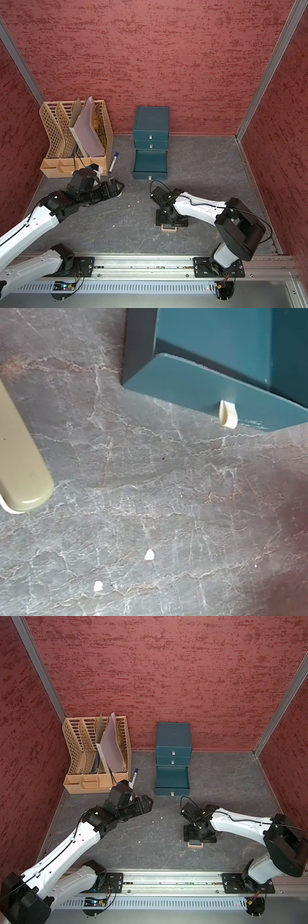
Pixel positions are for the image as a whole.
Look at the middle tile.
What depth does the camera see the point at (x=57, y=481) at, in m?
0.26 m
What's the depth to the point at (x=297, y=330), in m?
0.36 m
At what distance from the camera does the point at (x=120, y=514) appear, in m?
0.28 m
What's the range from the camera to the point at (x=59, y=372), in m?
0.27 m
the point at (x=203, y=496) vs the point at (x=16, y=477), which is further away
the point at (x=203, y=496)
